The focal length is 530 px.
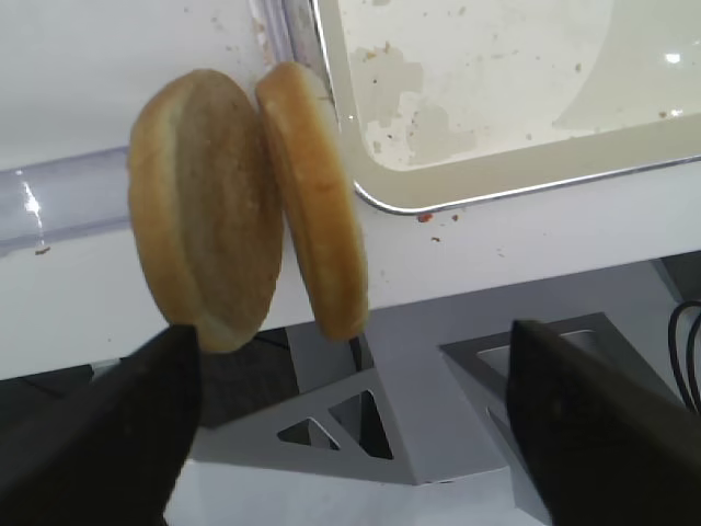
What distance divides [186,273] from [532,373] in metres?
0.089

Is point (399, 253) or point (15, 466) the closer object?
point (15, 466)

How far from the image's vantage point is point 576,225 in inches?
10.05

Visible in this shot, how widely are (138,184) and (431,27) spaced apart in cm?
12.9

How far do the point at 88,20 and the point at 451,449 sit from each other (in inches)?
15.32

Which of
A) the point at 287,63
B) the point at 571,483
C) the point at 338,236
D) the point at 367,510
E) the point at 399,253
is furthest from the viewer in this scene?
the point at 367,510

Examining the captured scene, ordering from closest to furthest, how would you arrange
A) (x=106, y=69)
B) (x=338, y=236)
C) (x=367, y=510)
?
(x=338, y=236), (x=106, y=69), (x=367, y=510)

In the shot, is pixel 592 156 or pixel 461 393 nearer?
pixel 592 156

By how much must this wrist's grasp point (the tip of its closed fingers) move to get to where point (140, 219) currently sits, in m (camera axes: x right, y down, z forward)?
(-0.055, -0.033, 0.018)

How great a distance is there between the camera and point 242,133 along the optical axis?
0.622ft

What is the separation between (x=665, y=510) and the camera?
64mm

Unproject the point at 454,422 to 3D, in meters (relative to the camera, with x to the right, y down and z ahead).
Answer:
(0.086, 0.156, 0.455)

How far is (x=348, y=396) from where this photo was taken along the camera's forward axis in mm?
435

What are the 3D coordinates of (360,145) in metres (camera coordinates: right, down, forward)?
(0.004, -0.039, 0.226)

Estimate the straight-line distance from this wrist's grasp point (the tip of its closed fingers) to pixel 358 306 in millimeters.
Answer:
30

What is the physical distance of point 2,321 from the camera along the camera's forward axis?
25.5cm

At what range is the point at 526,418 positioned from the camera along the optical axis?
108 mm

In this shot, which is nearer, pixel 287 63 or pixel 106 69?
pixel 287 63

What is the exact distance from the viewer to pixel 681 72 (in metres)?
0.224

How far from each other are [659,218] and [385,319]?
0.329 meters

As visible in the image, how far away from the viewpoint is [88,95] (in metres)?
0.211

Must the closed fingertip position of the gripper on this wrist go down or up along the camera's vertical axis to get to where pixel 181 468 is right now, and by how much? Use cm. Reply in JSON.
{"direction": "down", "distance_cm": 1.8}

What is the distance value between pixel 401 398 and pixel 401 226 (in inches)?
10.82

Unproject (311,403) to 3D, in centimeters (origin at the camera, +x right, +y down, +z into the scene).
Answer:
(-2.9, 12.0, 38.8)

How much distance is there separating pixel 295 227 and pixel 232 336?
0.044 m

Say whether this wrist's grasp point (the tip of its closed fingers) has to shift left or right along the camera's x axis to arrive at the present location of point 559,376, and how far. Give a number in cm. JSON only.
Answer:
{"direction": "right", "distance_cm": 3.5}

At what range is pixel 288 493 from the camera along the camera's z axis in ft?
1.050
